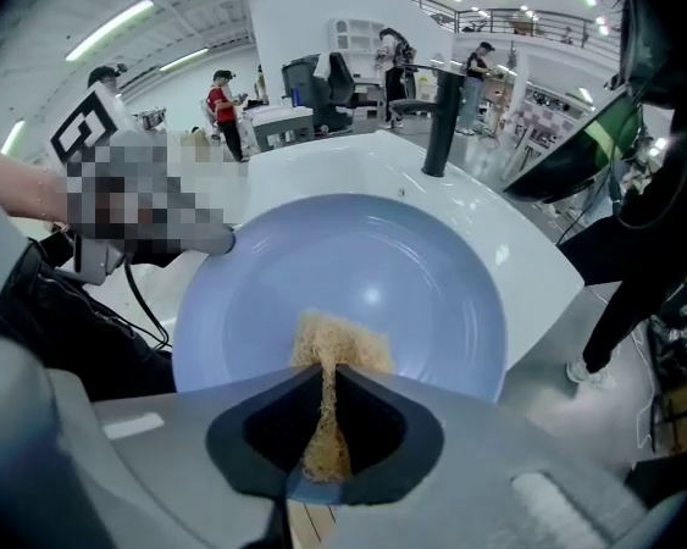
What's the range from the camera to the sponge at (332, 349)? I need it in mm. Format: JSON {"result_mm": 119}
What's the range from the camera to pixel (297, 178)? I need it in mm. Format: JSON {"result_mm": 335}
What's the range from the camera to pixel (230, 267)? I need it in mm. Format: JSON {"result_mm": 150}
